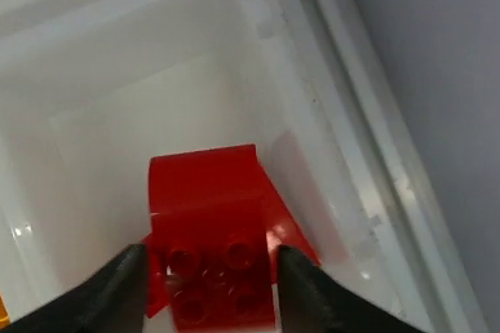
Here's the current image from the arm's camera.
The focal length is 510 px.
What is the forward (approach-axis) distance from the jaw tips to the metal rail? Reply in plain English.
0.143 m forward.

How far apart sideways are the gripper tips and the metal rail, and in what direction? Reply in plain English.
Probably 0.078 m right.

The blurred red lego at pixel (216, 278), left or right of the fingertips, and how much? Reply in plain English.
0.002 m right, approximately.

